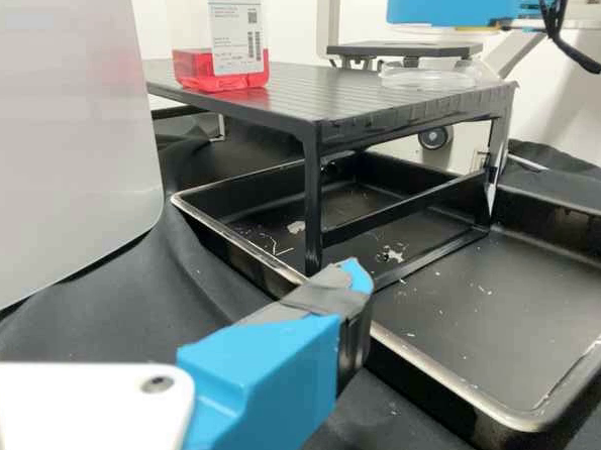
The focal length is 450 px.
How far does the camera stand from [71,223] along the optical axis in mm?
396

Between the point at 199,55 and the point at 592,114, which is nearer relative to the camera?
the point at 199,55

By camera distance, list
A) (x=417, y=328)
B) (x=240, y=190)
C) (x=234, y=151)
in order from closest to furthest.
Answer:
(x=417, y=328)
(x=240, y=190)
(x=234, y=151)

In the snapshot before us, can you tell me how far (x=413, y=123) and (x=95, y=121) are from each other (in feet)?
0.883

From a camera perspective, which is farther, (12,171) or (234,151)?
(234,151)

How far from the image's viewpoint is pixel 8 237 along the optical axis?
0.352 metres

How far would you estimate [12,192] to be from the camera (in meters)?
0.346

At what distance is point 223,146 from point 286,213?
35.8cm

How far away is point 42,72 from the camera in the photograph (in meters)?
0.346

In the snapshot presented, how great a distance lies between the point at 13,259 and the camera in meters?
0.358

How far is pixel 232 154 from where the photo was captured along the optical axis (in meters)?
0.791

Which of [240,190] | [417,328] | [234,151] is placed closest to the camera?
[417,328]

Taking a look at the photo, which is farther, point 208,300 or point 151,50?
point 151,50

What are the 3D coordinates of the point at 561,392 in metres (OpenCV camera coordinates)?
(0.126, 0.081, 0.223)

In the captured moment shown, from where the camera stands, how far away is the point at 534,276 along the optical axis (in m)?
0.393

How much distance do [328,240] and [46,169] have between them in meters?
0.235

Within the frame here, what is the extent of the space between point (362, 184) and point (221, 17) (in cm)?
30.4

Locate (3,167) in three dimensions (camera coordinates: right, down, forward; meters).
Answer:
(-0.220, -0.042, 0.337)

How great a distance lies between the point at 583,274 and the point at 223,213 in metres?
0.356

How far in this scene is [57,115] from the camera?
0.363 meters

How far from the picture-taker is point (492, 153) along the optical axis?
454 mm

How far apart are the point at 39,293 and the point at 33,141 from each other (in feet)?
0.408

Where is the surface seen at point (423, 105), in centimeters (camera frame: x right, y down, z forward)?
(9.1, -8.9, 33.8)
